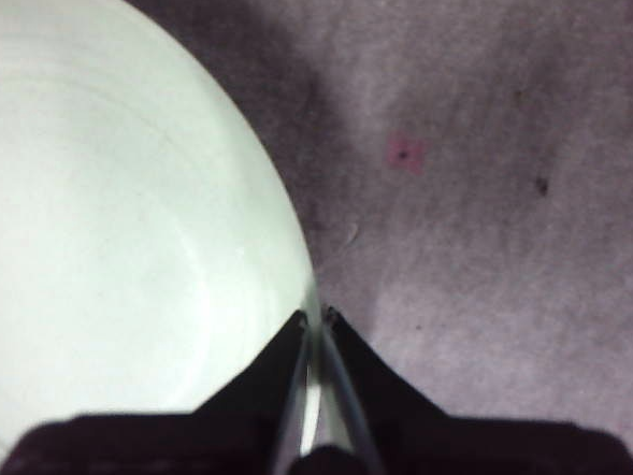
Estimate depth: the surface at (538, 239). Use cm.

Around 13.7 cm.

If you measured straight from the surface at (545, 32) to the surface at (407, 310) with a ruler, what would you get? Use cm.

Just about 8.5 cm.

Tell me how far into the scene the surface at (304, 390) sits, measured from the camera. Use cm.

It's 10.9 cm away.

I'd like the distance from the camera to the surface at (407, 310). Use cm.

15.0 cm from the camera.

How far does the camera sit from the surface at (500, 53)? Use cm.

It's 12.6 cm away.

